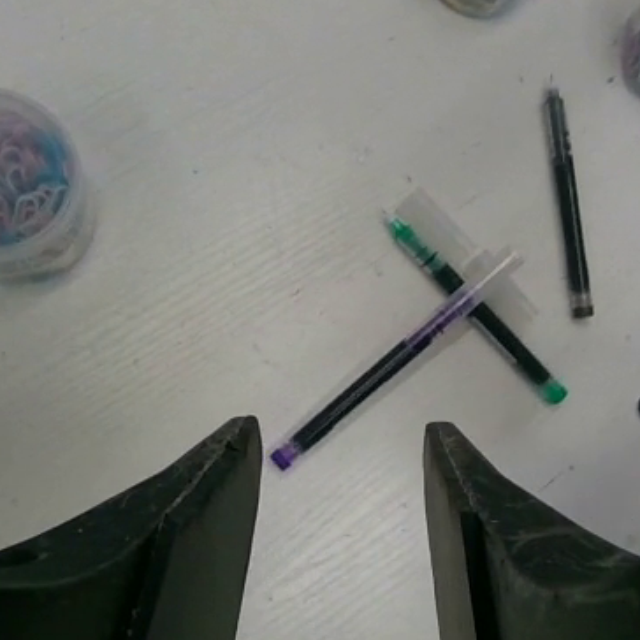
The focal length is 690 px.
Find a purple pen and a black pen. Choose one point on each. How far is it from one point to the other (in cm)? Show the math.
Purple pen: pixel (458, 306), depth ≈ 32.5 cm
Black pen: pixel (556, 109), depth ≈ 34.1 cm
Offset across the image ≈ 11.2 cm
Depth offset = 34.1 - 32.5 = 1.6 cm
Distance = √(offset across the image² + depth offset²) = √(11.2² + 1.6²) = 11.3 cm
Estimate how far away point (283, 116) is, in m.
0.31
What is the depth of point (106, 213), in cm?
28.9
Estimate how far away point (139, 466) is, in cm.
28.4
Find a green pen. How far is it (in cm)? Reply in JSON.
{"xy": [431, 262], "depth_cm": 31.9}
